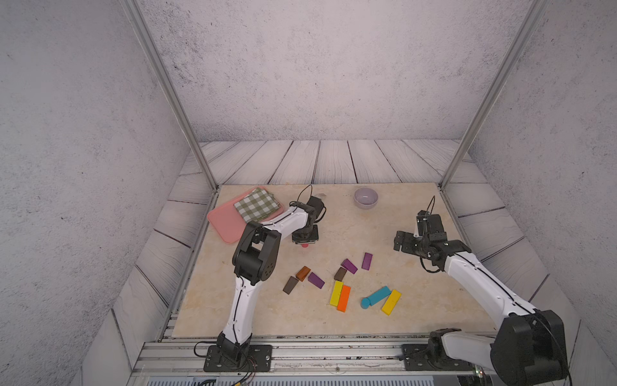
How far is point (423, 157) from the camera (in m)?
1.155
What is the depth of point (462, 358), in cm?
57.9
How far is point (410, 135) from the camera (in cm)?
106.1
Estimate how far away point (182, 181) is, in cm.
98.9
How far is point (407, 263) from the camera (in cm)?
96.1
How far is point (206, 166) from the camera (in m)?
1.158
